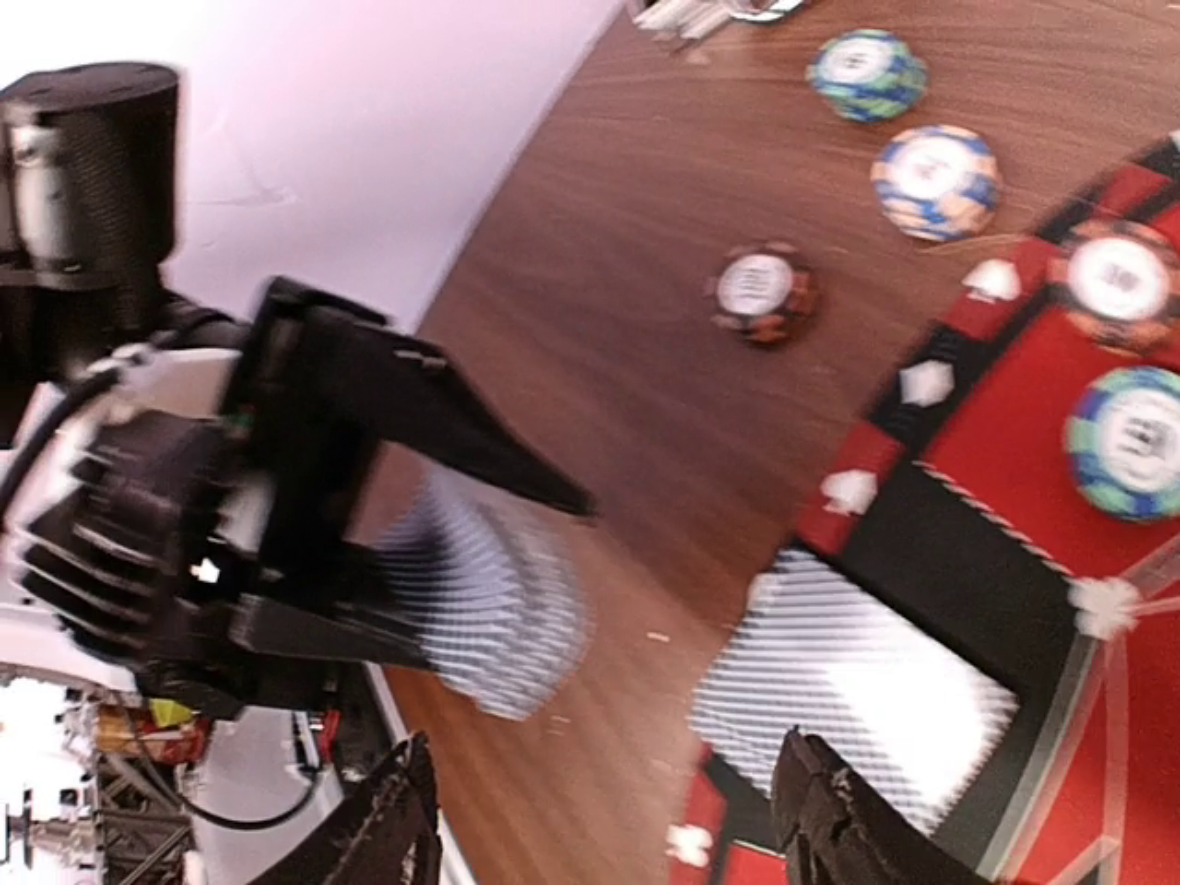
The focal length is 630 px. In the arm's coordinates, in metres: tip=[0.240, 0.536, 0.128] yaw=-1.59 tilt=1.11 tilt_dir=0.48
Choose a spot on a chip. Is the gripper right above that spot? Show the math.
Chip: at (1125, 424)
Going straight down, the gripper lands at: (855, 741)
Gap right in the image: about 0.097 m
Gap up in the image: about 0.064 m
Image right, in the arm's axes = (cos(yaw), sin(yaw)) = (cos(-1.59), sin(-1.59)) = (-0.019, -1.000)
Image up, in the arm's axes = (-sin(yaw), cos(yaw)) = (1.000, -0.019)
Move = gap right * image right + gap up * image up = 0.097 * (-0.019, -1.000) + 0.064 * (1.000, -0.019) = (0.062, -0.098) m
Target = tip + move = (0.240, 0.536) + (0.062, -0.098) = (0.302, 0.438) m
Length of the move = sqrt(0.062^2 + (-0.098)^2) = 0.116 m
Lined up (within 0.02 m)? 0.116 >= 0.02, so no
